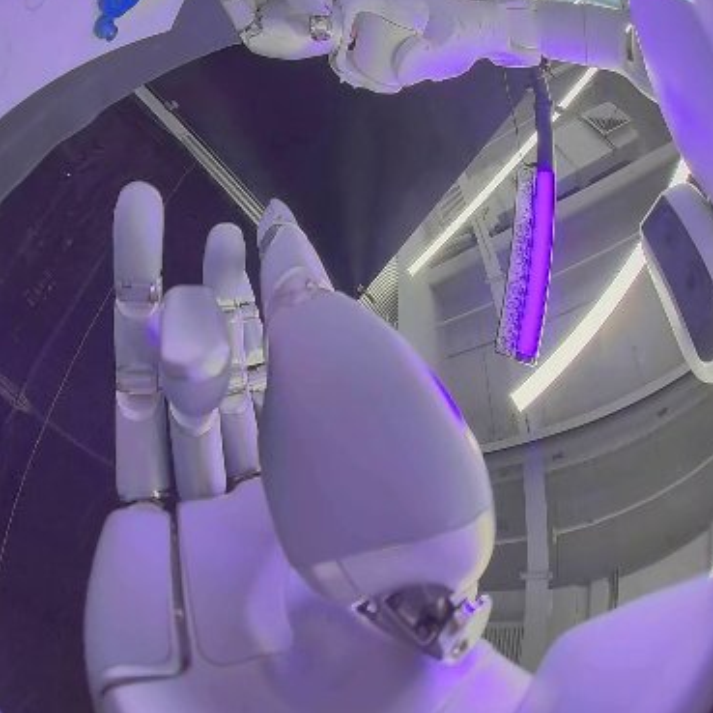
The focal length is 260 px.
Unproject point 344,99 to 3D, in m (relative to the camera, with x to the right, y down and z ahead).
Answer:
(-0.018, -0.909, 0.932)

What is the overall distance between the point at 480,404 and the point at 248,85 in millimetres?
2965

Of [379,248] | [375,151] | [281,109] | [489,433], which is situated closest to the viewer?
[281,109]

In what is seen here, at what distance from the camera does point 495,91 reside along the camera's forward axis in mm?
1006

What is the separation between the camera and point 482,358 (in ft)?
9.208

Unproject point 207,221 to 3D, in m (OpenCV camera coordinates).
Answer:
(-0.589, -0.428, 0.867)

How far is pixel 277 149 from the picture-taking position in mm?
1013

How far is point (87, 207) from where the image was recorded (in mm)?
466

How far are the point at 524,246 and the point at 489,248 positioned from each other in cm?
225.1

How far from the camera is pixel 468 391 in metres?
2.844

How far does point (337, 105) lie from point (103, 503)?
149.5 cm

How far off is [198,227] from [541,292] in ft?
3.680

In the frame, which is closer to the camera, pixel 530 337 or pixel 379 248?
pixel 530 337

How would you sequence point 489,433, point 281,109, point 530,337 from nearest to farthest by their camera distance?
point 530,337, point 281,109, point 489,433

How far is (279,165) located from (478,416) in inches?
105.37

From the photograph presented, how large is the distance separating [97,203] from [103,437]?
1.959 feet

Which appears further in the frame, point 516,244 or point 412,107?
point 412,107

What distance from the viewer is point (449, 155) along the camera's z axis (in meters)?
1.206

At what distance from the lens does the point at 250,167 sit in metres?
1.028

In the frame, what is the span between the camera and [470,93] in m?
0.999

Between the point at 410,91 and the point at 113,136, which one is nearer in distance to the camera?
the point at 113,136

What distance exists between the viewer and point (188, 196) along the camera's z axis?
0.794 m

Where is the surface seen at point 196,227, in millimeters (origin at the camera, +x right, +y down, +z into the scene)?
(-614, -394, 825)
